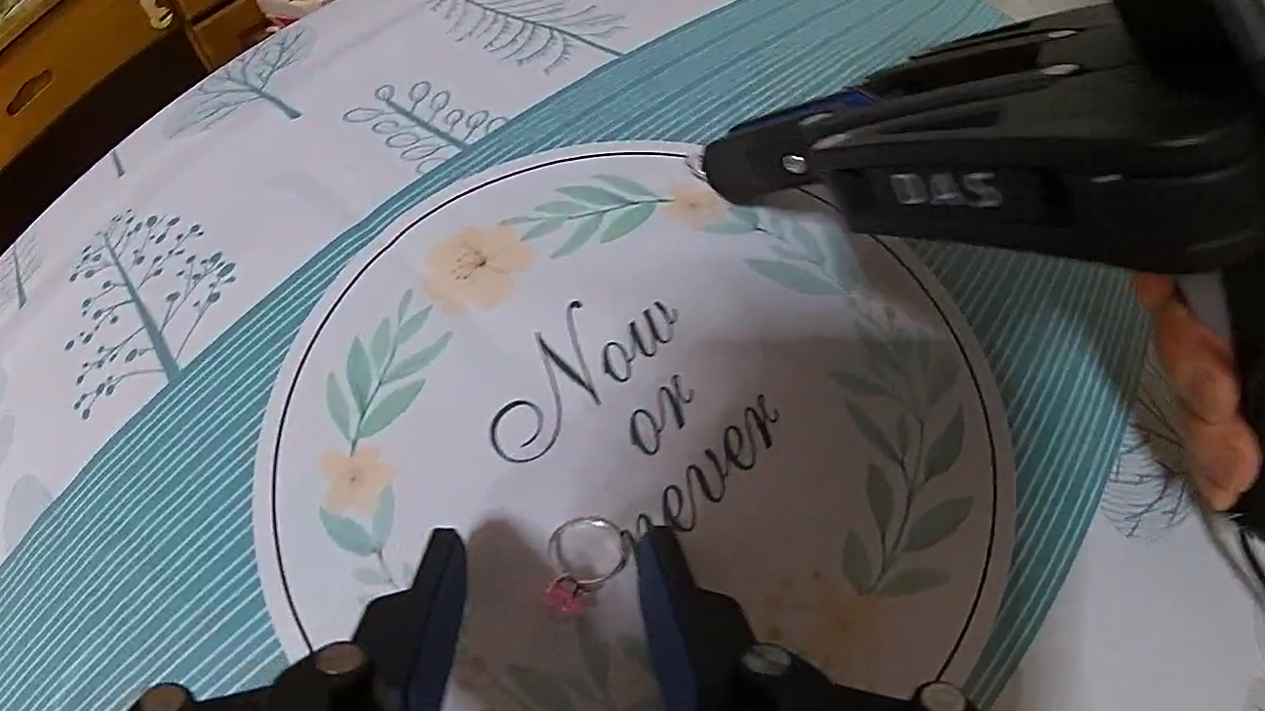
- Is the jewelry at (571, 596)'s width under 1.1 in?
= Yes.
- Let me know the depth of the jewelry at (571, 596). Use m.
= 0.128
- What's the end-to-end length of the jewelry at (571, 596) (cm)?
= 2.4
